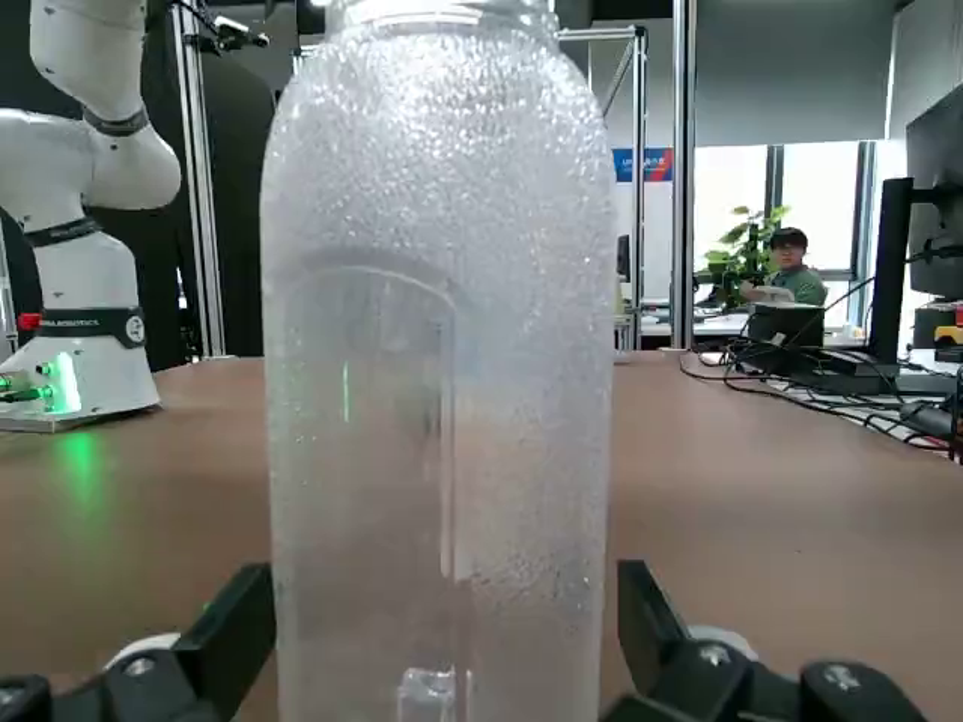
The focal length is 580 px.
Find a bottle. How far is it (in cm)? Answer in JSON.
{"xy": [440, 248], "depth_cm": 11.2}
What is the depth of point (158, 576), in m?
0.350
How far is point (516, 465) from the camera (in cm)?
12.2
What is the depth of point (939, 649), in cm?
26.8
